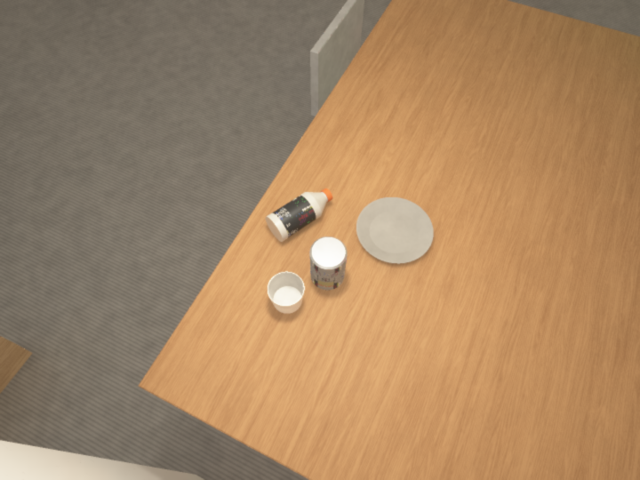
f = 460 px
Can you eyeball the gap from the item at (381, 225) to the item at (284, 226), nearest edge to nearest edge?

7.2 centimeters

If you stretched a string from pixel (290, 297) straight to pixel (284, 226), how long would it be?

15.3 centimeters

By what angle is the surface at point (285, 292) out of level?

0 degrees

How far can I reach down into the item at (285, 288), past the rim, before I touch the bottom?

5.8 centimeters

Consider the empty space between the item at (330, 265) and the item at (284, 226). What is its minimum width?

7.9 centimeters

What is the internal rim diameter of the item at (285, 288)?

7.2 centimeters

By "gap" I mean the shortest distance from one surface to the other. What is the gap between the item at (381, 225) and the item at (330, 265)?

6.3 centimeters

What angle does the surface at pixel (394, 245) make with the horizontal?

0 degrees

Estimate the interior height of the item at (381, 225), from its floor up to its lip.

1.3 centimeters

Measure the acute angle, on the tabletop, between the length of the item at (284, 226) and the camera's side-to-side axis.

38 degrees

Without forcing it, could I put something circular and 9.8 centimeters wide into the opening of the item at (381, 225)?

yes

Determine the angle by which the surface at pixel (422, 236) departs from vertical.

67 degrees

